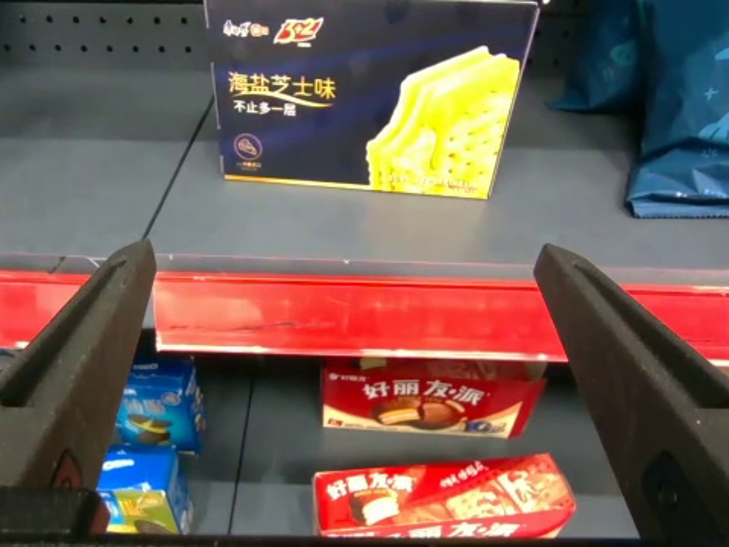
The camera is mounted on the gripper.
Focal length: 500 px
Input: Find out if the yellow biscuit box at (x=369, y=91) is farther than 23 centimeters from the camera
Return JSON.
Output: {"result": true}
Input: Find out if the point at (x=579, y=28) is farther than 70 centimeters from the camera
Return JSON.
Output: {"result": false}
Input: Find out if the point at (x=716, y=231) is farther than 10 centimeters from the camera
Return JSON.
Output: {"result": true}
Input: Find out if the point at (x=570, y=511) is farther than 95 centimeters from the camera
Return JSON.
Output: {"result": false}
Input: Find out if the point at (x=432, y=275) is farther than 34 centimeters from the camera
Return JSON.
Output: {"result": false}
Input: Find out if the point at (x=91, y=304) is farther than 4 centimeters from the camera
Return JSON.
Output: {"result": true}
